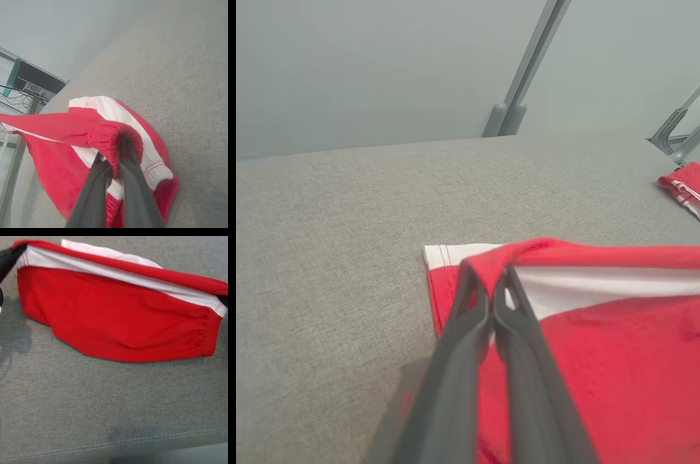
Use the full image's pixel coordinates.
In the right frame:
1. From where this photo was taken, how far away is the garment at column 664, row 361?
Approximately 229 millimetres.
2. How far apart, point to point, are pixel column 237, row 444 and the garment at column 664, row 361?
Approximately 267 millimetres.
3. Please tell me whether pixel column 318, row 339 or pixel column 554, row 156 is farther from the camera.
Pixel column 554, row 156.
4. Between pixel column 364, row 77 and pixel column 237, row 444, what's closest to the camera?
Pixel column 237, row 444.
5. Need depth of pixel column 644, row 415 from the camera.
Approximately 203 millimetres.
